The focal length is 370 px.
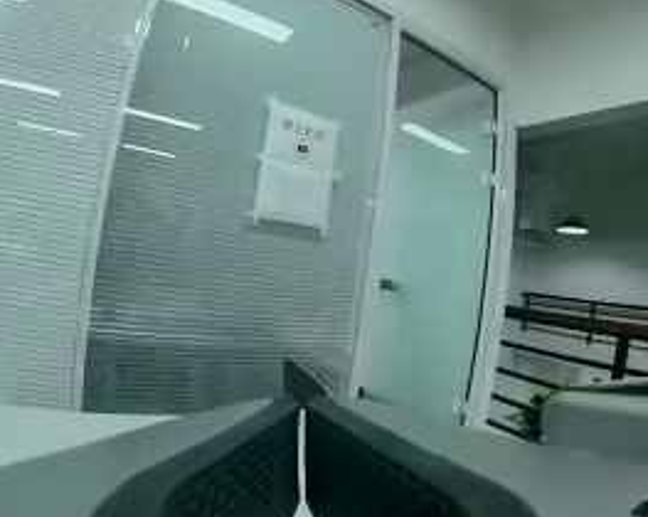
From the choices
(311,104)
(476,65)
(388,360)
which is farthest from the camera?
(388,360)

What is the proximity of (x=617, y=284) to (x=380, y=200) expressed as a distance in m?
6.781

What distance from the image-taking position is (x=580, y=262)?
21.708ft

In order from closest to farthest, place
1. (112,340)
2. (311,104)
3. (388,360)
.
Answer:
(112,340), (311,104), (388,360)

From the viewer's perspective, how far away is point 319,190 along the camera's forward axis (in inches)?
62.72

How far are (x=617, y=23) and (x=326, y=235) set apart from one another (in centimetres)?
239.6

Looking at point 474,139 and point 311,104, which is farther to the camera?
point 474,139

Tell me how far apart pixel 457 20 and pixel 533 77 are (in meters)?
0.751

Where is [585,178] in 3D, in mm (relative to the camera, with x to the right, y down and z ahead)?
(4837, -1383, 6071)

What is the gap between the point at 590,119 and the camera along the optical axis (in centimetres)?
208.8

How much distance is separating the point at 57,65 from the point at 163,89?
0.395 meters

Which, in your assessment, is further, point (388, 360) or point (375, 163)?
point (388, 360)

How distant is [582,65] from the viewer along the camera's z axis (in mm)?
2041

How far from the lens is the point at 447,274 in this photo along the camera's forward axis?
246.8 cm

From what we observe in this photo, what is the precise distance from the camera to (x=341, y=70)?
1611 mm

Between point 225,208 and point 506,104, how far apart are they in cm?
209.6

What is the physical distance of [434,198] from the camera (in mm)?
2199

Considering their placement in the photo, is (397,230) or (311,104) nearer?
(311,104)

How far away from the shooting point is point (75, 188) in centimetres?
108.9

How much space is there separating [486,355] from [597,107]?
5.704 feet

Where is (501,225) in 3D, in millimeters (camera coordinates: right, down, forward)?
(1159, -203, 2322)

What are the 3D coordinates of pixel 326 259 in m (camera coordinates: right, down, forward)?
(0.012, 0.006, 1.643)

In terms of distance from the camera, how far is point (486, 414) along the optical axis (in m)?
2.319
